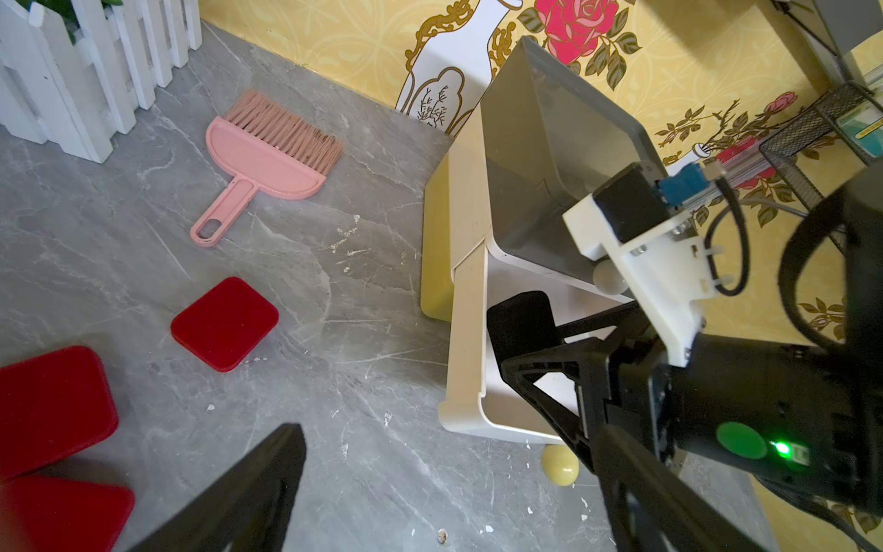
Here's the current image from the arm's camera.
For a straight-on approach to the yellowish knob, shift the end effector 0.09 meters to the right and 0.15 meters down.
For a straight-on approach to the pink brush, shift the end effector 0.19 meters to the left and 0.04 meters up.
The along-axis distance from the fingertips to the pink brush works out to 0.30 meters.
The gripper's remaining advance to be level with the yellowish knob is 0.09 meters.
